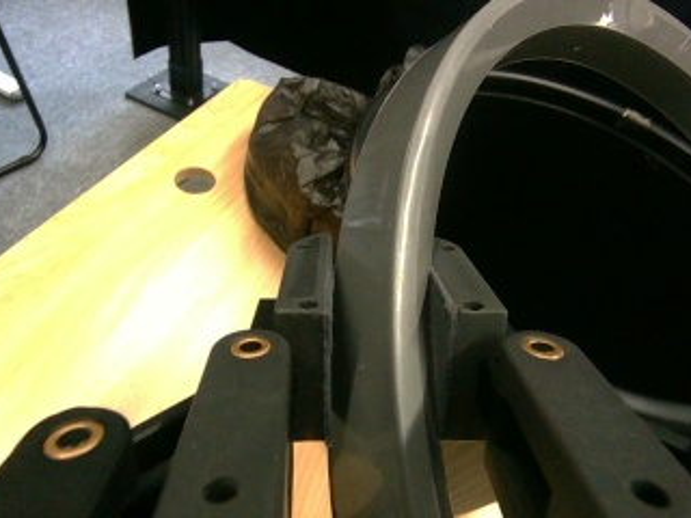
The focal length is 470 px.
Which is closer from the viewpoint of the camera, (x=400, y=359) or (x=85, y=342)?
(x=400, y=359)

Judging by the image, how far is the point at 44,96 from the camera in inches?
60.07

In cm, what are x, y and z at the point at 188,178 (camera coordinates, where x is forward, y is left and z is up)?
(57.3, 19.4, 10.0)

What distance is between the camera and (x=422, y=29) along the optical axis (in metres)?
1.318

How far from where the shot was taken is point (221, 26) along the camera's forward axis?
63.94 inches

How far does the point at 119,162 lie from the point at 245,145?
3.112 ft

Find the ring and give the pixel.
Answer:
(389, 268)

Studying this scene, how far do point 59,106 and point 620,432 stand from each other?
1.824m

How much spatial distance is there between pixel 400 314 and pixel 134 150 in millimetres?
1559

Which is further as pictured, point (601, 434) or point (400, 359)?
point (400, 359)

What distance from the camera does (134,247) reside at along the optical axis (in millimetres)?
490

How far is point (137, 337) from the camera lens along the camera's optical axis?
1.398ft

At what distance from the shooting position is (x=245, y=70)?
1.861 meters

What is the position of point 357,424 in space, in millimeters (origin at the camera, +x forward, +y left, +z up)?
(80, -2, -28)

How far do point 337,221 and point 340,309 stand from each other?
0.377 meters

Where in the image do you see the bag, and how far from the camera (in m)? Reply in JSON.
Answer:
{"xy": [303, 162], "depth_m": 0.470}

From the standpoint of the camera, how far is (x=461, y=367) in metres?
0.078

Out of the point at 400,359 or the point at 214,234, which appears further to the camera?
the point at 214,234

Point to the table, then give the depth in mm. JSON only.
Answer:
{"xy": [87, 292], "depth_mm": 444}

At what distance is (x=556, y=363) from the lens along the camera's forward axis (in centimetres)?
7.1
